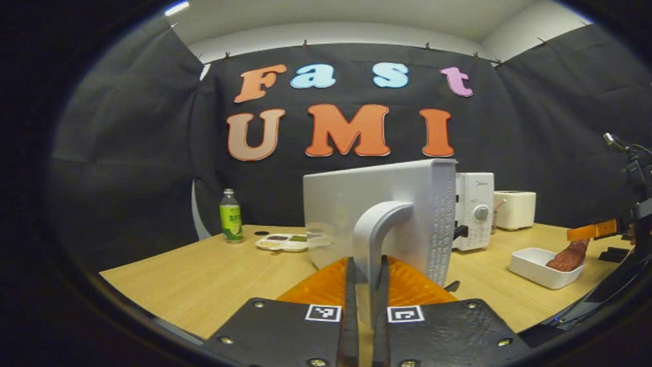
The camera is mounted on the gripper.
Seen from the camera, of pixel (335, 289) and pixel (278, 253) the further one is pixel (278, 253).
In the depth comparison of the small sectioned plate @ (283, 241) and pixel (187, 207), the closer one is the small sectioned plate @ (283, 241).
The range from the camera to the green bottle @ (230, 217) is 60.7 centimeters.
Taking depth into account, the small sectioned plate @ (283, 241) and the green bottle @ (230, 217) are 18.4 centimeters apart.
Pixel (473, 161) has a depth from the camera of 98.2 centimeters.
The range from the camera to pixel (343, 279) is 10.7 centimeters.
